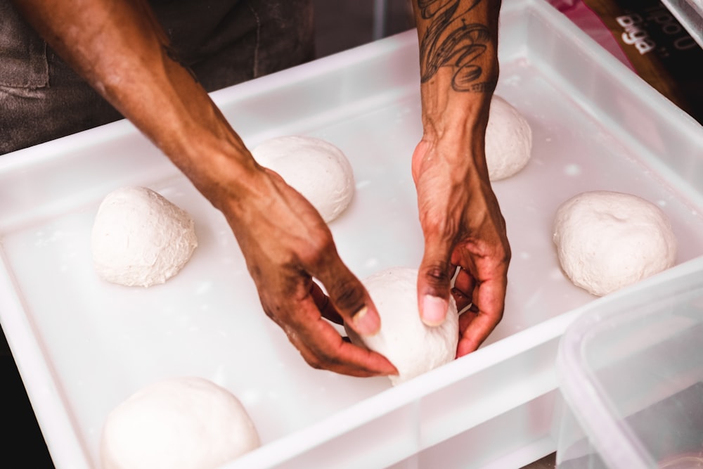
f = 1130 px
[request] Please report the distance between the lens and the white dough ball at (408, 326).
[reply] Approx. 0.878 m.
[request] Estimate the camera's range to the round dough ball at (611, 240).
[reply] Approx. 0.964 m.
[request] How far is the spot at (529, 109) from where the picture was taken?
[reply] Approx. 1.149 m.
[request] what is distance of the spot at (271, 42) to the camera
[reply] Approx. 1.171 m.
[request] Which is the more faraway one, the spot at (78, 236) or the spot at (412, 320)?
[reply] The spot at (78, 236).
